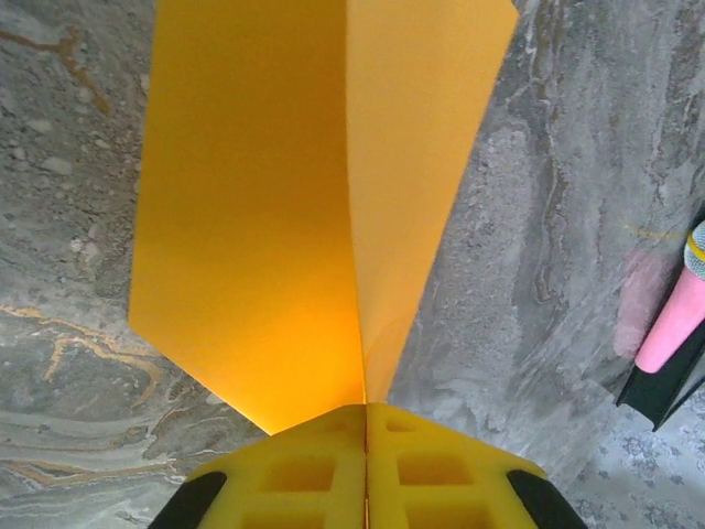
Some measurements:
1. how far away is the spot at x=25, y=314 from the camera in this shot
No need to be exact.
9 cm.
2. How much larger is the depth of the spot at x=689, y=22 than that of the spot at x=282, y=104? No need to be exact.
10 cm.
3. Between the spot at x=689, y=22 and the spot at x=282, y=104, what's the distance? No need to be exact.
20 cm.
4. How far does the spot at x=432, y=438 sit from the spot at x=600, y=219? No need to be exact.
20 cm.
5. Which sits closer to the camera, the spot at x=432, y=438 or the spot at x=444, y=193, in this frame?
The spot at x=432, y=438.
